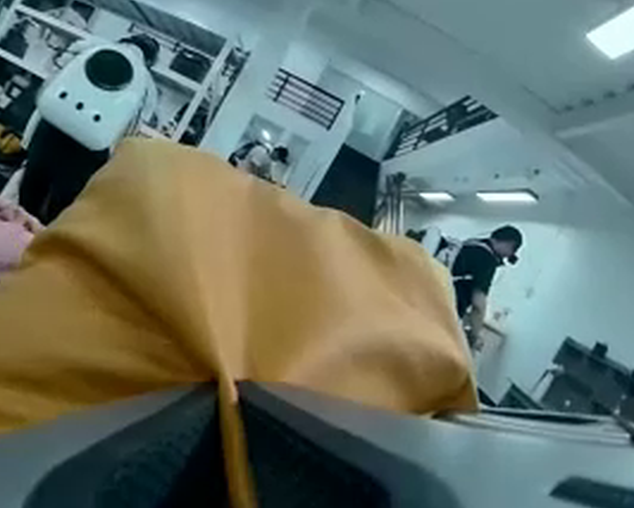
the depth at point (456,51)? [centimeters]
275.3 centimeters.
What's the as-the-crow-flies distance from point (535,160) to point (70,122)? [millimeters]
4587 millimeters.
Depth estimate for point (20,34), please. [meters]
2.008 meters.
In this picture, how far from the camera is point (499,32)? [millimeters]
2379 millimeters.
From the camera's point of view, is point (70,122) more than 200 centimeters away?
No.
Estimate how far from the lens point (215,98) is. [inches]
99.0 inches.
